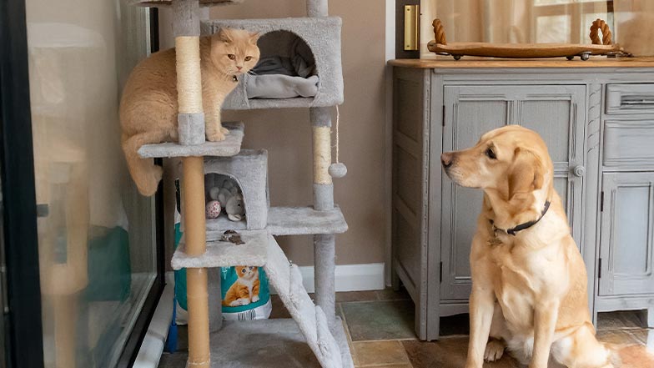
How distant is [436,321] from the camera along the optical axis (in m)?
2.38

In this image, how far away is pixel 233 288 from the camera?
8.33 feet

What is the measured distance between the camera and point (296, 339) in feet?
7.48

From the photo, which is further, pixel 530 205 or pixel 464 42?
pixel 464 42

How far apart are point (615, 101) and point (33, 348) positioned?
1.96m

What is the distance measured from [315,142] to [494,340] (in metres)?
0.92

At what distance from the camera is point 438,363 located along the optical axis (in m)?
2.25

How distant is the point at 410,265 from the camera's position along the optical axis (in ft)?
8.39

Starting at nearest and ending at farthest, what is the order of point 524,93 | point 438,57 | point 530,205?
1. point 530,205
2. point 524,93
3. point 438,57

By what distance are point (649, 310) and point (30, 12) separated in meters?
2.29

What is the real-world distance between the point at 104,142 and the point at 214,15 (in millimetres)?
939

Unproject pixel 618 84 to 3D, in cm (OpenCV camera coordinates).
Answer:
(100, -34, 229)

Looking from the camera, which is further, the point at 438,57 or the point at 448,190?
the point at 438,57

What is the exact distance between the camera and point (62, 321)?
1494mm

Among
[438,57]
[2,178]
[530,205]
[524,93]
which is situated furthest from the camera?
[438,57]

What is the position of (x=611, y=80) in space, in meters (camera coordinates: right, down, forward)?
(0.98, -0.36, 2.29)

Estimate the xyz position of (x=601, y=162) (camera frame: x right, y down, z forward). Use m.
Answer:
(0.97, -0.08, 2.35)

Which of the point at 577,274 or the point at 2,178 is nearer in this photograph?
the point at 2,178

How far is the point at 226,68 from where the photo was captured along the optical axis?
5.87ft

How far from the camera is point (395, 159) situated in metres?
2.78

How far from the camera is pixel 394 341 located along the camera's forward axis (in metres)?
2.40

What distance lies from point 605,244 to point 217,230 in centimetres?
138

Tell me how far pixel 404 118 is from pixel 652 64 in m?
0.88
